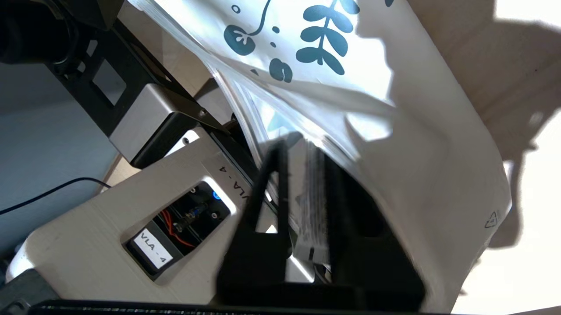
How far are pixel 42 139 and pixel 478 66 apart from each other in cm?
121.2

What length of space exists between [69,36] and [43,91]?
1.972 feet

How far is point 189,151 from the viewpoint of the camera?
370 millimetres

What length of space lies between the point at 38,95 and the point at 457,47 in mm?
1072

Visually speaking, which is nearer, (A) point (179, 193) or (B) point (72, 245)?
(B) point (72, 245)

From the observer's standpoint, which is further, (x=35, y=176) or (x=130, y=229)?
(x=35, y=176)

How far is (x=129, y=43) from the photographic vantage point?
399 mm

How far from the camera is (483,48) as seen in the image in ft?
0.51

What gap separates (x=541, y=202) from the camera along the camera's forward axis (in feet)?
0.57

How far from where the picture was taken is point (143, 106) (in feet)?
1.34

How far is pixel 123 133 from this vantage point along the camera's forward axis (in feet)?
1.45

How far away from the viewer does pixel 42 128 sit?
0.92 m

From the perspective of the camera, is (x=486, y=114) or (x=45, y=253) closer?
(x=486, y=114)

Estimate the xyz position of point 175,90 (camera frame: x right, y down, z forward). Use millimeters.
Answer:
(-156, -98, 414)

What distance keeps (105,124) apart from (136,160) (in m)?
0.08

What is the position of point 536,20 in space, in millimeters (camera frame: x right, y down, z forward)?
(131, -71, 144)

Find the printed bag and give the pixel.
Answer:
[394, 109]

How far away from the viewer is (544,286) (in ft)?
0.62
